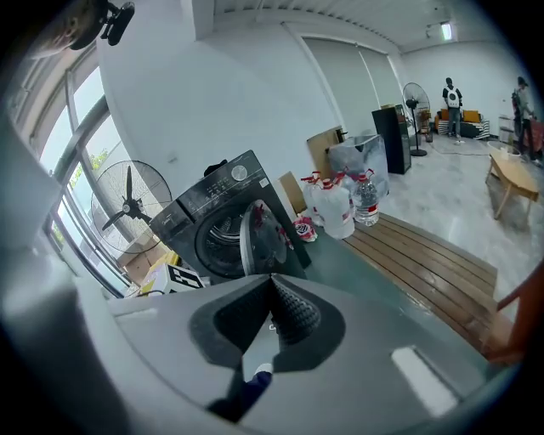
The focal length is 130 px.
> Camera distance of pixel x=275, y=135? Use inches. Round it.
It's roughly 49 inches from the lens.
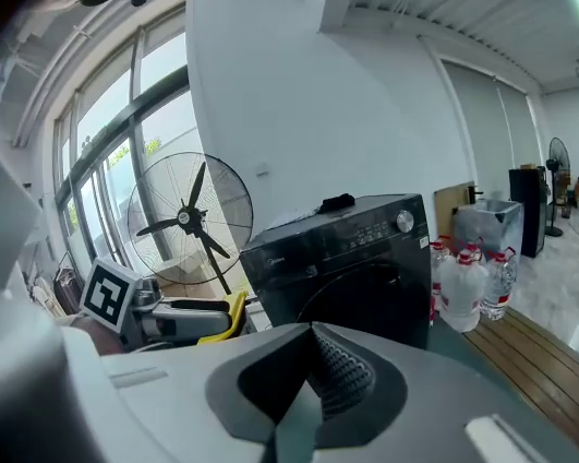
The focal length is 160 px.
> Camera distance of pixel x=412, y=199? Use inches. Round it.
It's roughly 16 inches from the lens.
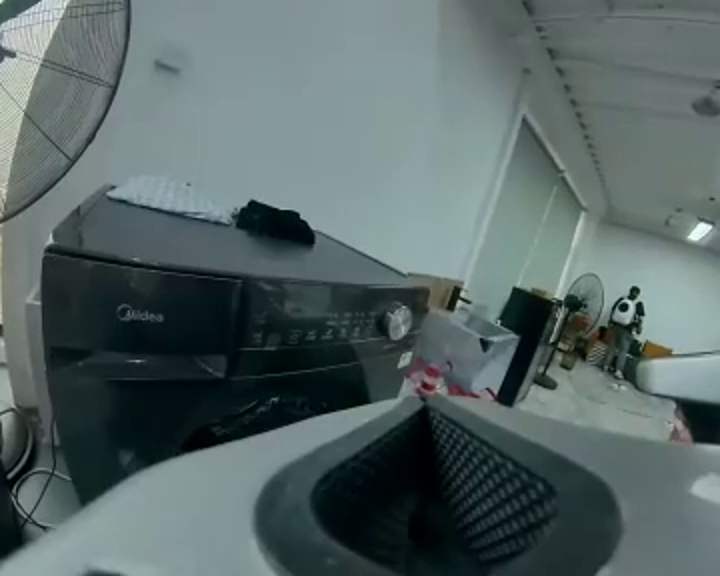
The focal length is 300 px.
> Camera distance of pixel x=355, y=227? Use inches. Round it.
It's roughly 55 inches from the lens.
